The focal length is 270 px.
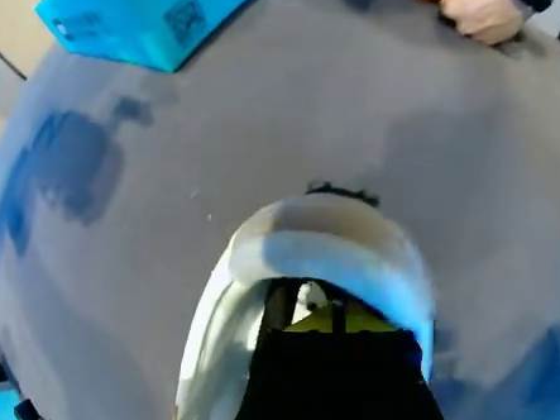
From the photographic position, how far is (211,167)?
0.19 metres

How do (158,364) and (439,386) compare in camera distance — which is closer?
(439,386)

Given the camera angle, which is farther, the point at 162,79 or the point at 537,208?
the point at 162,79

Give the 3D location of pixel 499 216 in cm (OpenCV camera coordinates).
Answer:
(15.6, 0.6, 14.3)

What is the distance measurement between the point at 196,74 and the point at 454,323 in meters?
0.29

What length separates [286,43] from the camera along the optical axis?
207 millimetres

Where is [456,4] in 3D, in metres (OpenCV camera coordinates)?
(0.161, -0.210, 0.161)

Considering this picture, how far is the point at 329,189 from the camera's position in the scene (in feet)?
0.55

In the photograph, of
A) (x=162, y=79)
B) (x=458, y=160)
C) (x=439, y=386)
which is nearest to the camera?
(x=439, y=386)

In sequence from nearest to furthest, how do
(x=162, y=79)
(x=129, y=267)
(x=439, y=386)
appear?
(x=439, y=386)
(x=129, y=267)
(x=162, y=79)

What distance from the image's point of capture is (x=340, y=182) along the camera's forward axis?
0.558ft

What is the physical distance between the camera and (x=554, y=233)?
128 millimetres

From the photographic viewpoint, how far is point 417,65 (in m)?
0.18

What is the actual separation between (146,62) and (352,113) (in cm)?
21.6

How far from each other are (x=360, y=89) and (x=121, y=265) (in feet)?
0.77

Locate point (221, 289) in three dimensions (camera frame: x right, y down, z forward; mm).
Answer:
(-20, 25, 84)

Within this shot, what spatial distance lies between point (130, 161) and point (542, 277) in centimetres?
35.5

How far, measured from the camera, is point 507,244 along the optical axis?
0.452 ft

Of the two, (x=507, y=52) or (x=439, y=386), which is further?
(x=507, y=52)

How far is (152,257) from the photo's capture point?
0.18 m

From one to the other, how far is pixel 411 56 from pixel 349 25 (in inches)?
2.64

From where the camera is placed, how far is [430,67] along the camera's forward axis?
0.18 meters

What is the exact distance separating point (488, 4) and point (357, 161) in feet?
0.71
